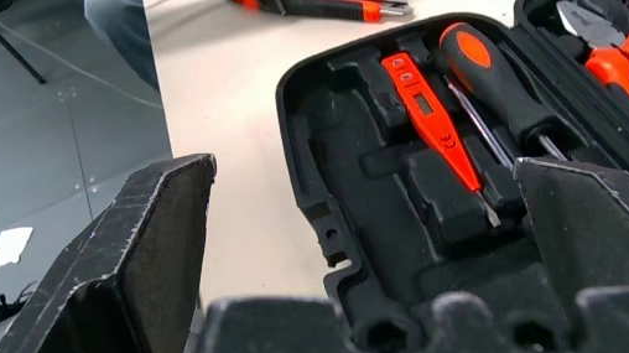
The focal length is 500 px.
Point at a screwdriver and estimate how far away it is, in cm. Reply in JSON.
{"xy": [478, 65], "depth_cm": 26.2}
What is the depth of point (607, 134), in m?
0.224
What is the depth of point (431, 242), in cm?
22.2
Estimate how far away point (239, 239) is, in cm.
24.5
